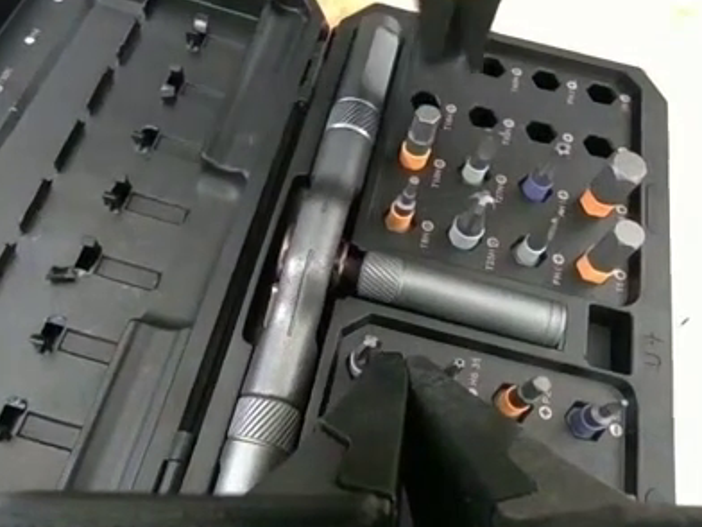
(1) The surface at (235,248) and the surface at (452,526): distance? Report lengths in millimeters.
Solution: 74 mm.
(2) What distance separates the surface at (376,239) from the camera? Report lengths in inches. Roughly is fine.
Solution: 5 in.
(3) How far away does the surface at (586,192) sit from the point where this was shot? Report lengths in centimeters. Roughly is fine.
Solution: 14 cm.
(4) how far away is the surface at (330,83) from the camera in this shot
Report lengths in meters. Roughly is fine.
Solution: 0.15 m.
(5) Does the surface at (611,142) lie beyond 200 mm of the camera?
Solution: No.
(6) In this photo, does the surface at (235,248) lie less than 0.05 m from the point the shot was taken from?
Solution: No.
